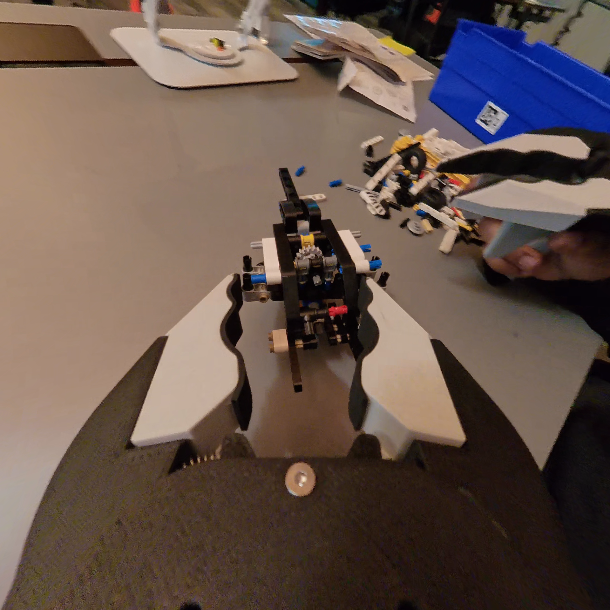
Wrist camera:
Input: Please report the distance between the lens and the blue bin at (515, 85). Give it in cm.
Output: 37.7
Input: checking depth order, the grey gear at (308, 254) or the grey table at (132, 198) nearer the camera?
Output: grey gear
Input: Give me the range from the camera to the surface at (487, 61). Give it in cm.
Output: 39.3
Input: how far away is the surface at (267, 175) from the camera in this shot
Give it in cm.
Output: 27.2
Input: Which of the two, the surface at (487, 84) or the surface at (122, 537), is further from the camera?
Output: surface at (487, 84)
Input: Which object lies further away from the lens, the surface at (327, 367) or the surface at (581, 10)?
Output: surface at (581, 10)
